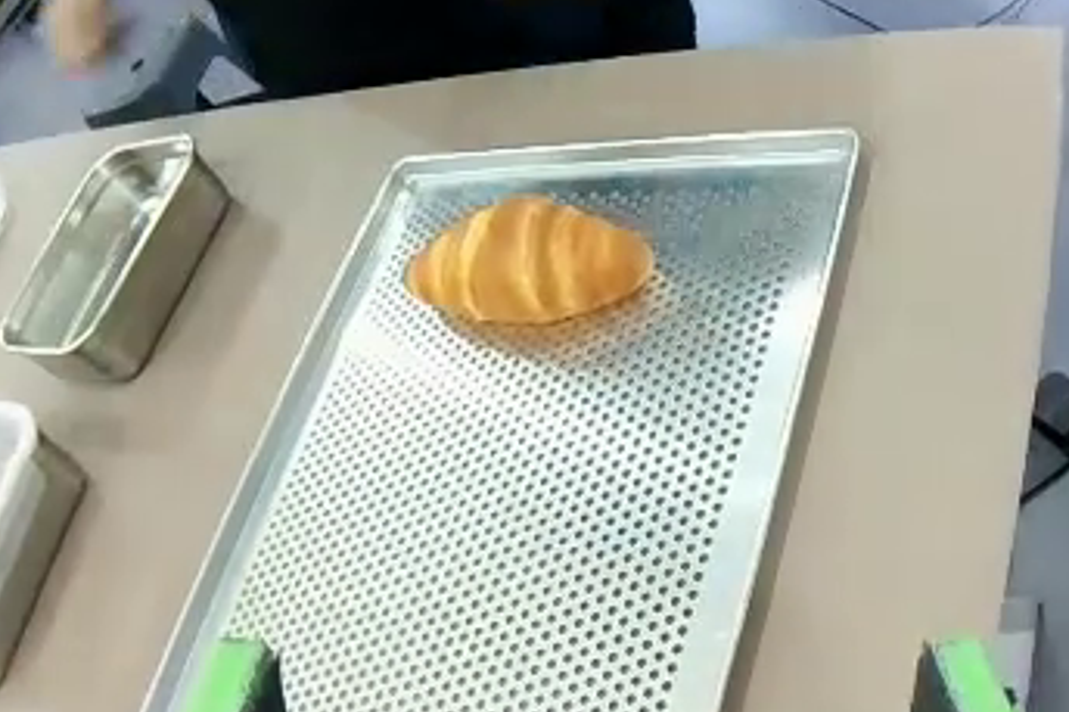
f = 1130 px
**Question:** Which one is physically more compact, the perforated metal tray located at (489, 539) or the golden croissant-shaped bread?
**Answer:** golden croissant-shaped bread

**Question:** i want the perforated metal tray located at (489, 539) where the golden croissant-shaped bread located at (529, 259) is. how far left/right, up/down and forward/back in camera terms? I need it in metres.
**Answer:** 0.017 right, then 0.133 up, then 0.035 forward

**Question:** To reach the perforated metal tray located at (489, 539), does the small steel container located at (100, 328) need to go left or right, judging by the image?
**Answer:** right

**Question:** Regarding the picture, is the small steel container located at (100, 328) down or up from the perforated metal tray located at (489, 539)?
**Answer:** up

